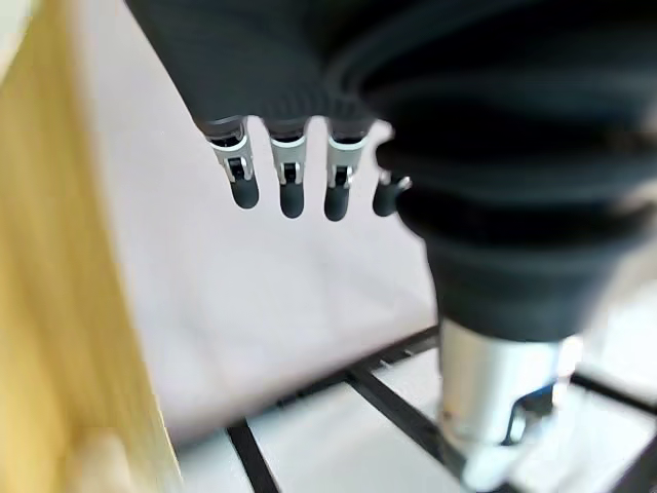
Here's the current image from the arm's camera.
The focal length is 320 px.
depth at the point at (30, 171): 216 millimetres
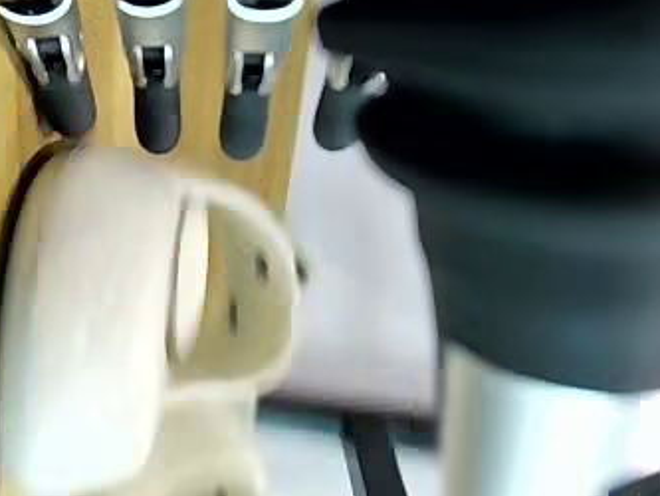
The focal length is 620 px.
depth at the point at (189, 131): 293 millimetres
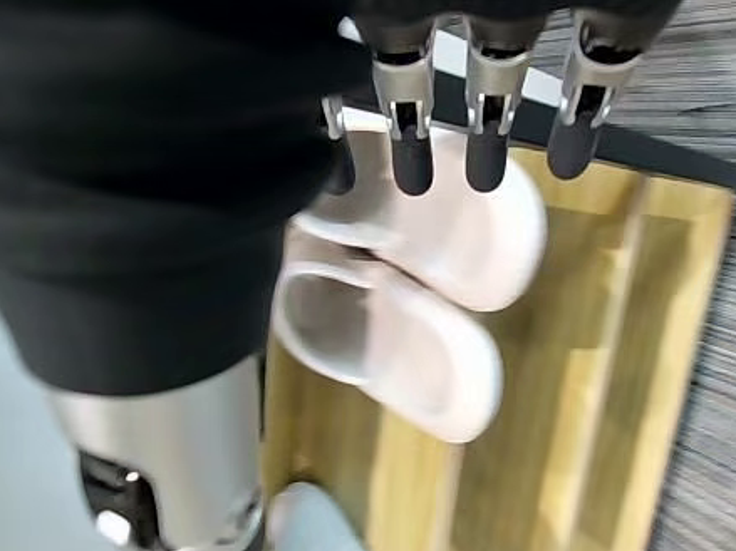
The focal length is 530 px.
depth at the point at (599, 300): 439 millimetres
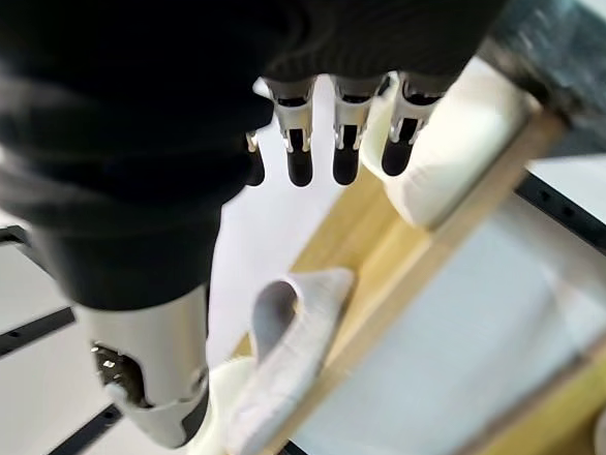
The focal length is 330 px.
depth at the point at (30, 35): 37 millimetres
